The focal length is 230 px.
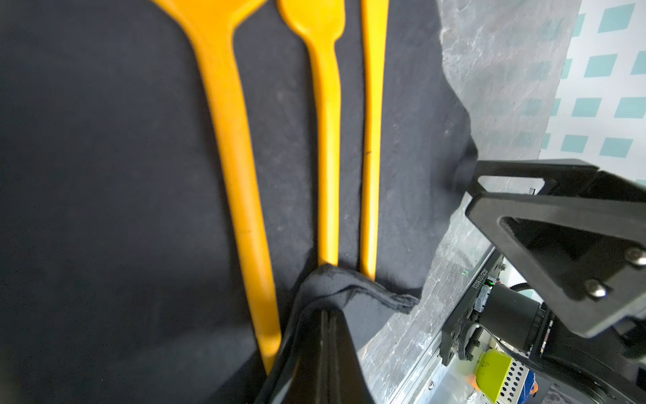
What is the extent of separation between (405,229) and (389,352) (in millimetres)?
104

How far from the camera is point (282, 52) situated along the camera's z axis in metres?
0.061

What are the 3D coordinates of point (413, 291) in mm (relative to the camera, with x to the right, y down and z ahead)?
(57, 60, 151)

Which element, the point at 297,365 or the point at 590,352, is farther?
the point at 590,352

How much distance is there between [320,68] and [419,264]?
0.422 ft

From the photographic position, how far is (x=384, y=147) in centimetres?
9.9

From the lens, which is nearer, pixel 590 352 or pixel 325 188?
pixel 325 188

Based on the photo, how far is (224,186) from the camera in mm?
61

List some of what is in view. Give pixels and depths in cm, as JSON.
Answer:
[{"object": "paper napkin", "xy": [105, 175], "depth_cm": 4.6}]

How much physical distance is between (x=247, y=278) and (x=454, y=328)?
0.286 meters

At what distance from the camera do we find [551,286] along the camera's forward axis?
12.0 cm

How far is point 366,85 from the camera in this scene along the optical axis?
0.273ft

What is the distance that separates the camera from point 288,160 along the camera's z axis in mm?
71

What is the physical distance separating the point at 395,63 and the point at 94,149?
0.095m

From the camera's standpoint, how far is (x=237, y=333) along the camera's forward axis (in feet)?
0.246

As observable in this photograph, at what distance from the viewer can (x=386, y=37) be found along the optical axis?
0.084 meters

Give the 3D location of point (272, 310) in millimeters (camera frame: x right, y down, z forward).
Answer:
(-18, 36, 75)

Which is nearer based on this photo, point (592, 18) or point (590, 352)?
point (590, 352)
